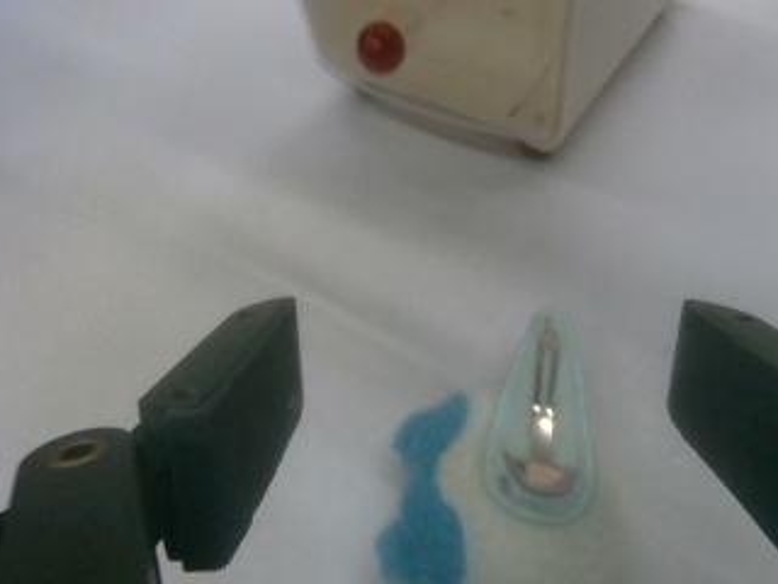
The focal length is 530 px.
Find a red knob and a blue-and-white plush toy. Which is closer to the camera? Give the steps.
Red knob: at (382, 42), depth ≈ 18.2 cm
Blue-and-white plush toy: at (511, 519), depth ≈ 15.2 cm
Depths: 15.2 < 18.2
Closer: blue-and-white plush toy
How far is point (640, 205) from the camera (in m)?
0.21
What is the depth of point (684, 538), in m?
0.15
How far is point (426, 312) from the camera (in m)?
0.19
